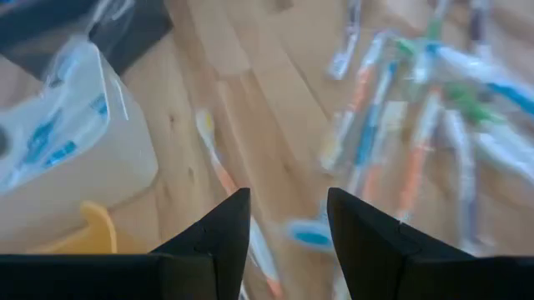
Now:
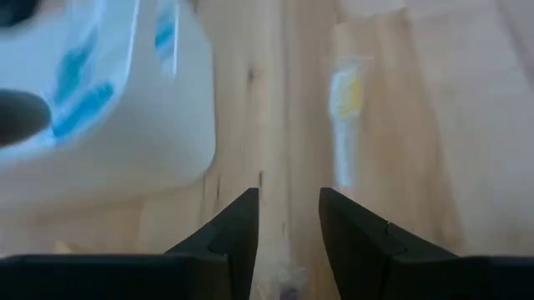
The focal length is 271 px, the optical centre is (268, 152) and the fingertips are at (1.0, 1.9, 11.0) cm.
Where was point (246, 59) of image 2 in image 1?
[166, 109]
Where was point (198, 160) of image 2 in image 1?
[146, 174]
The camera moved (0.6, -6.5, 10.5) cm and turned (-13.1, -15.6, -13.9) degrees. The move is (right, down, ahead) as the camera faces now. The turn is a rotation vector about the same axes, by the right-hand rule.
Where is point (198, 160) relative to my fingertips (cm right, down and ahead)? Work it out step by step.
Match in image 1: (146, 174)
Lens distortion: small
With the camera's turn undone = (146, 174) rotated by (13.1, 15.6, 13.9) degrees = (231, 93)
Disparity in y = 93 - 160 = -67 px
Pixels from centre = 93 - 152 = -59 px
Depth = (focal length × move down - pixels from centre × move ahead) / disparity = (271 × (-6.5) - (-59) × 10.5) / (-67) = (-1761.5 - (-619.5)) / (-67) = -1142 / (-67) = 17.0 cm
Right of the camera = (x - centre x) × depth / focal length = (198 - 268) × 17.0 / 271 = -4.4 cm
Down from the camera = (y - centre y) × depth / focal length = (160 - 152) × 17.0 / 271 = 0.5 cm
Offset = (right, down, depth) - fingertips = (-4.4, 0.5, 17.0) - (1.0, 1.9, 11.0) = (-5.4, -1.4, 6.0) cm
Between the fingers? no
